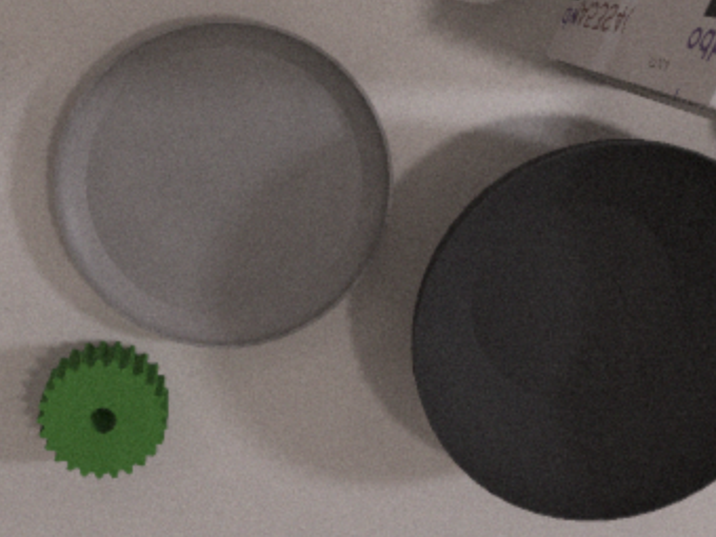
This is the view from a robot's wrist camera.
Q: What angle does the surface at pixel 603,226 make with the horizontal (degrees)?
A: 0°
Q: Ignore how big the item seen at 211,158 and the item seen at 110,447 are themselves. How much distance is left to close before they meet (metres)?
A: 0.013 m
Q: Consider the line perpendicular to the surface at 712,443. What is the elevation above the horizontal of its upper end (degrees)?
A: 21°
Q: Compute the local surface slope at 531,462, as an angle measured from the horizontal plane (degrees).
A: 50°
